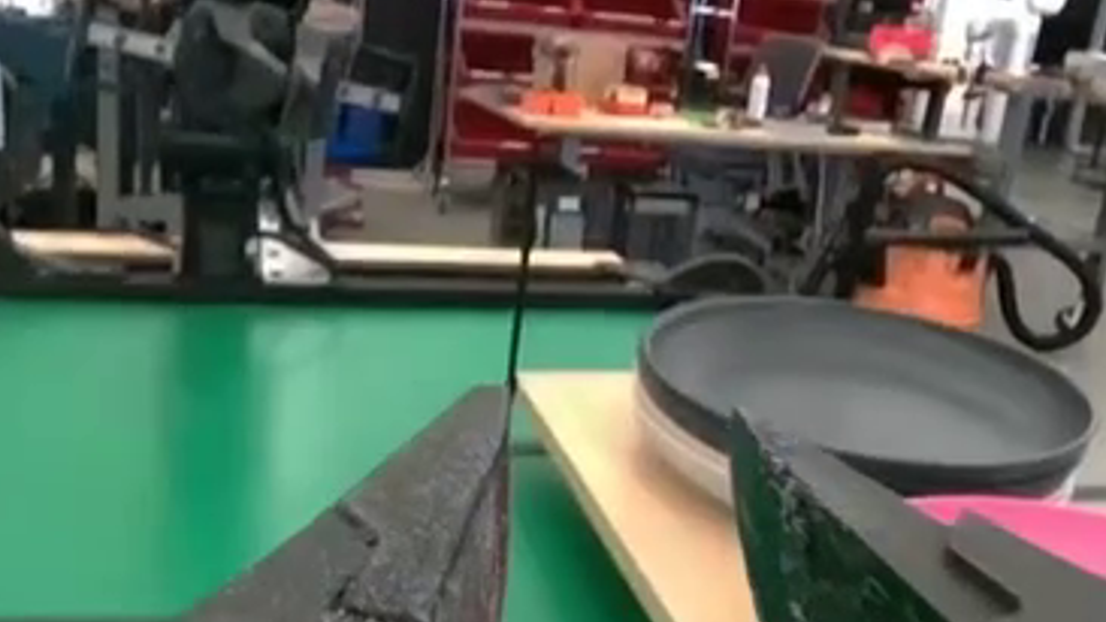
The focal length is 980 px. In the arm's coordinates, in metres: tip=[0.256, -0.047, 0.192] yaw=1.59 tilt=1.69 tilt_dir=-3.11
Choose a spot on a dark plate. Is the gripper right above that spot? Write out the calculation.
Dark plate: pixel (935, 403)
Where the gripper would land: below the picture
Gap right in the picture ≈ 0.200 m
Gap up in the picture ≈ 0.329 m
Picture right, in the arm's axes = (cos(yaw), sin(yaw)) = (cos(1.59), sin(1.59)) = (-0.019, 1.000)
Picture up, in the arm's axes = (-sin(yaw), cos(yaw)) = (-1.000, -0.019)
Move = gap right · picture right + gap up · picture up = 0.200 · (-0.019, 1.000) + 0.329 · (-1.000, -0.019) = (-0.333, 0.194) m
New position = tip + move = (0.256, -0.047) + (-0.333, 0.194) = (-0.077, 0.147) m
Length of the move = √((-0.333)² + 0.194²) = 0.385 m
Lined up (within 0.02 m)? 0.385 ≥ 0.02, so no
